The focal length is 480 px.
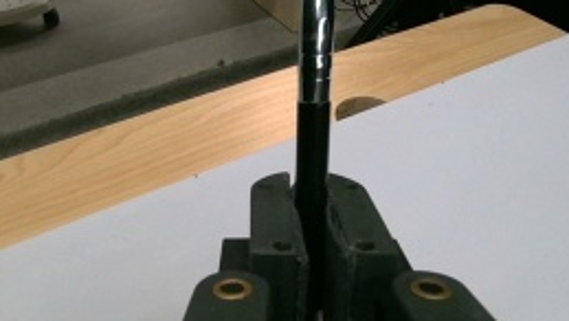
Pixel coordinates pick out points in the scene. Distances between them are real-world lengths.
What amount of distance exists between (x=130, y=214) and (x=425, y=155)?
0.183 metres

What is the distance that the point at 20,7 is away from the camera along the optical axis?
1.484 meters

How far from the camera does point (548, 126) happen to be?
33.5cm

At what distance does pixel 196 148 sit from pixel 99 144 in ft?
0.223

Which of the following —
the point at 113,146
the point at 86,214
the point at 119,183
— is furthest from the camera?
the point at 113,146

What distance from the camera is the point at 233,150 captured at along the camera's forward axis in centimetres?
32.8

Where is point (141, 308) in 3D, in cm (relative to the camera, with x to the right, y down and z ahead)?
(-6.7, 7.0, 21.6)

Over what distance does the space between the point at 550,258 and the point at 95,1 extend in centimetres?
185.9

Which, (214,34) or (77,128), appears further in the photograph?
(214,34)

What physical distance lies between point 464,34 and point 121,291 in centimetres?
38.8

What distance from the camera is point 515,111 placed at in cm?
34.5

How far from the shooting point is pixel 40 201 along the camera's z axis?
28.5cm

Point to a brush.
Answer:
(313, 130)

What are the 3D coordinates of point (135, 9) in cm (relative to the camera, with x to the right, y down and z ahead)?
(-54.9, -55.0, 173.8)

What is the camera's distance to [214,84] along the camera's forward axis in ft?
4.671

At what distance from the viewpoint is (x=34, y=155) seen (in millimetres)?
315

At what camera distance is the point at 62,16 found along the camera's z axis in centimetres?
168.0

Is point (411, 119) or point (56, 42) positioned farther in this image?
point (56, 42)
